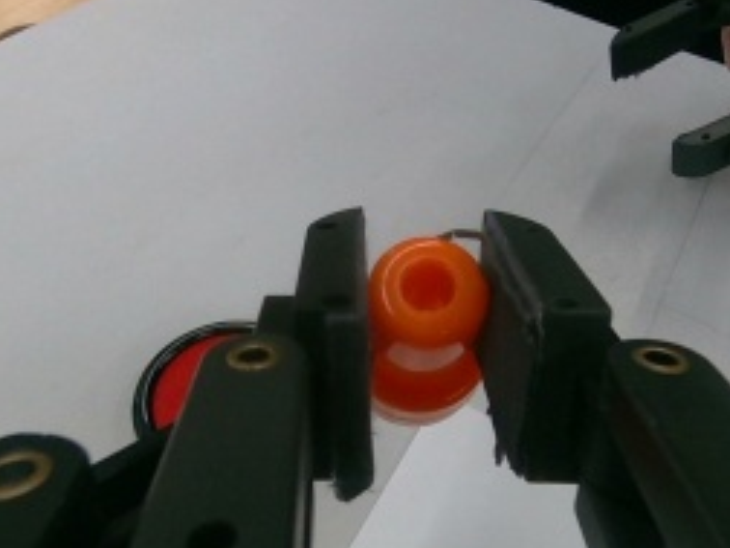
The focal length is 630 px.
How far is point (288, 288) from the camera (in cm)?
27.3
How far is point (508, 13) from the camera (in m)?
0.448
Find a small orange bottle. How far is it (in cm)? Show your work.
Location: (427, 291)
Edge pixels: (428, 239), (428, 421)
Size in pixels = 421 − 239 = 182 px
Actual size ≈ 3.2 cm
Distance = focal length × actual size ÷ size in pixels = 630 × 3.2 ÷ 182 = 11.1 cm
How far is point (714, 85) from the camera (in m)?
0.418
